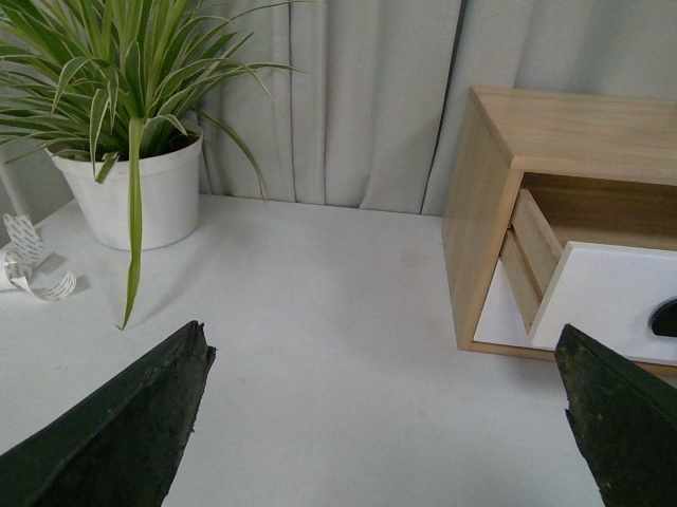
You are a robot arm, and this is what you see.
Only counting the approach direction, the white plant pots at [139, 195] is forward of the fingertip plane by 305 millimeters.
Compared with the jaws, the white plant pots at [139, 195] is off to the left.
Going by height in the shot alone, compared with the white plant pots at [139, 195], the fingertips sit lower.
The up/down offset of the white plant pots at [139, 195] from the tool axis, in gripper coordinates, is 83 millimeters down.
